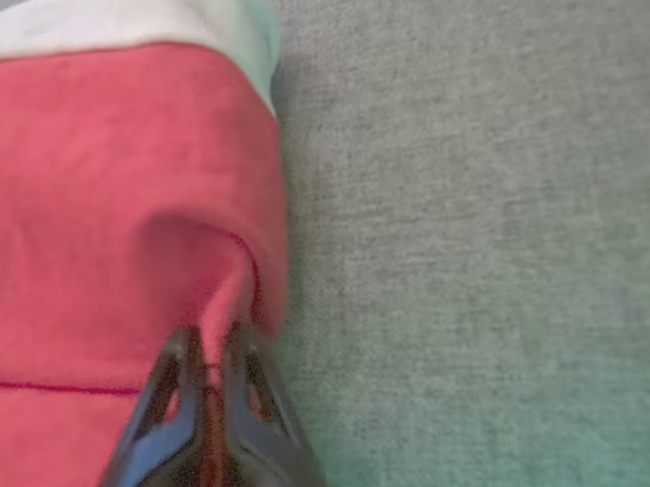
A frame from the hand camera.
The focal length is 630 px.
Q1. the spot at column 41, row 463 further than 5 cm from cam
A1. yes

Q2. Tell me the distance between the camera and the spot at column 80, row 70. Answer in cm. Leave out the unit.
A2. 11.5

Q3. What's the depth of the spot at column 85, row 457 in this frame (cm)? Leave out the unit.
A3. 8.9

Q4. What's the distance from my viewpoint to the spot at column 419, row 245 (cm)? Leave out the unit.
A4. 11.5

Q5. distance between the spot at column 419, row 245 and the spot at column 41, row 463 (cm)? Leave out the unit.
A5. 7.3

Q6. The spot at column 439, row 374 — depth (cm)? Leave out the unit.
A6. 10.3

Q7. quick check: the spot at column 509, row 260 or the spot at column 354, row 1 closer to cam?
A7. spot at column 509, row 260

